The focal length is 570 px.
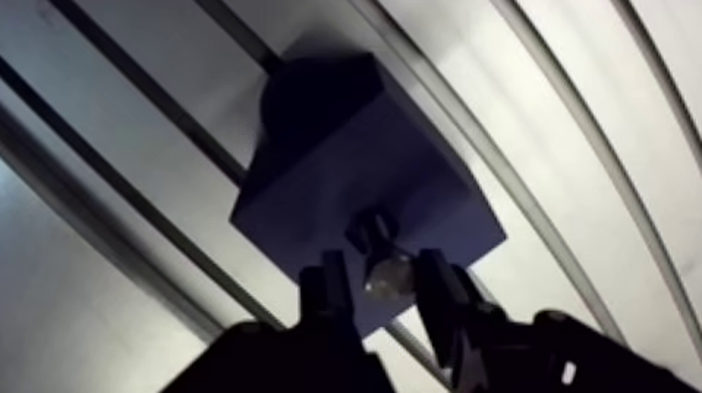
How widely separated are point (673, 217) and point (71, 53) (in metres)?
0.33

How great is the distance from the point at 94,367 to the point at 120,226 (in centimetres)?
9.8

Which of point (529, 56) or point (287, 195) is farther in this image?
point (529, 56)

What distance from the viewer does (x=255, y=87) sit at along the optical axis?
0.825 feet

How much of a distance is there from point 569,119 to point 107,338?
0.28 metres

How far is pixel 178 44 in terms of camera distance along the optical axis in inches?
9.50

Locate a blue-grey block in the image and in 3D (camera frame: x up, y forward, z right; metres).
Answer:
(355, 178), at (0.006, 0.195, 0.001)

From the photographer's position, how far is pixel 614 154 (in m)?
0.28

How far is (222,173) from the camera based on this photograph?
0.27 m

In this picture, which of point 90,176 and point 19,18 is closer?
point 19,18

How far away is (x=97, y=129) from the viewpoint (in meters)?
0.26

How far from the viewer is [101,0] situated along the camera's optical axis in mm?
230

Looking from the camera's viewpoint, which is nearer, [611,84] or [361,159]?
[361,159]

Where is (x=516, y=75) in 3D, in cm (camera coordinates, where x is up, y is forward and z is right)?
(5.7, 25.2, 7.8)

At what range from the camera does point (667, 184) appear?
0.908ft

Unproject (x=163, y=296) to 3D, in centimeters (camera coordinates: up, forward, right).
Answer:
(-5.4, 28.8, -10.1)

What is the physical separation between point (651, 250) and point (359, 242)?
0.20 meters

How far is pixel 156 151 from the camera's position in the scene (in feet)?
0.86
